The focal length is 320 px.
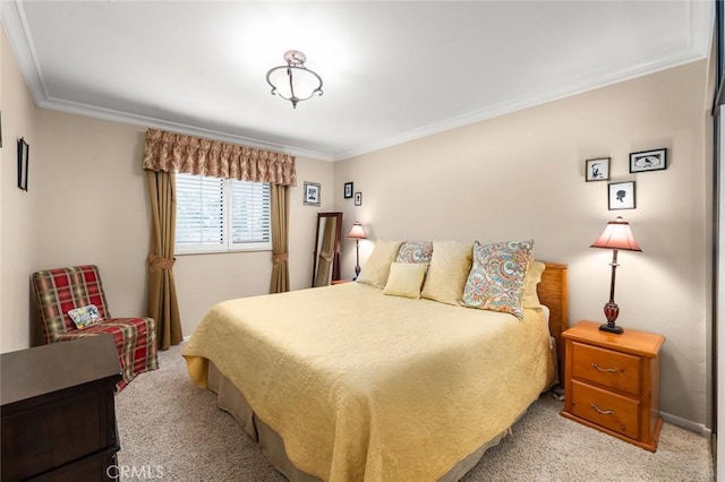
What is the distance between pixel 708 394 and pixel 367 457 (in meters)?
2.35

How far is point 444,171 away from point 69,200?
3.74 meters

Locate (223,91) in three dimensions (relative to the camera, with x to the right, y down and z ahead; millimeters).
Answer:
(-1190, -1287, 2729)

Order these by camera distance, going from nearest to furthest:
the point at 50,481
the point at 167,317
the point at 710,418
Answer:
the point at 50,481 < the point at 710,418 < the point at 167,317

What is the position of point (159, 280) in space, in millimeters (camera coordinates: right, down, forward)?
(-2184, 420, 3418)

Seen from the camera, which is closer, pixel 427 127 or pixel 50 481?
pixel 50 481

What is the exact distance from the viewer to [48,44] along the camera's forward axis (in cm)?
204

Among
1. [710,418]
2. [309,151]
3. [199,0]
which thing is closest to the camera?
[199,0]

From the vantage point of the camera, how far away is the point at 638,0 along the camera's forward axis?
1652 mm

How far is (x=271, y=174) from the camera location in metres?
4.27

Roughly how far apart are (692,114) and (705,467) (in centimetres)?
212

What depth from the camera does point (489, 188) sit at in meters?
3.13

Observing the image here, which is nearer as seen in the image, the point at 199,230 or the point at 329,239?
the point at 199,230

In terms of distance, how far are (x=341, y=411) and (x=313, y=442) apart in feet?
0.84

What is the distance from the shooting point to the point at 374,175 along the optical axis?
4.37 m

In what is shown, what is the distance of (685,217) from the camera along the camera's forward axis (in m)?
2.09

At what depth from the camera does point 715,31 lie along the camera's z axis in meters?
1.61

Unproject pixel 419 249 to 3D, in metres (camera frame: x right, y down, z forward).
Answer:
(0.58, 0.09, 3.23)

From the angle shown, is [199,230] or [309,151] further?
[309,151]

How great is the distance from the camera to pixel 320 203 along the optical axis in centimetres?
494

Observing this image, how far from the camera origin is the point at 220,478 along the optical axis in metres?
1.69

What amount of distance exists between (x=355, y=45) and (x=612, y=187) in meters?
2.13

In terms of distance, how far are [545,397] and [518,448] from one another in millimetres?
780
